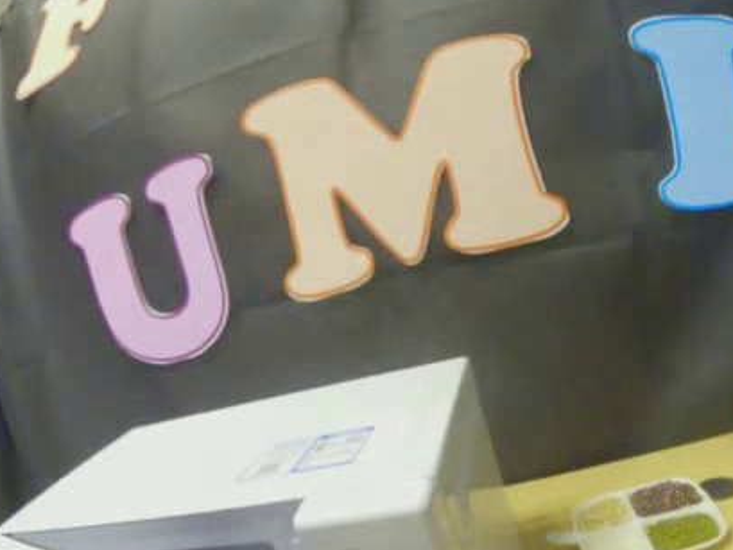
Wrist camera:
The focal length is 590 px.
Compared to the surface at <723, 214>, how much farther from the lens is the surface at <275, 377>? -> 16.7cm
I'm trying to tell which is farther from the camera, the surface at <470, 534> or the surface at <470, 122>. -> The surface at <470, 122>
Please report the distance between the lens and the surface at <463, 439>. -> 41.6cm
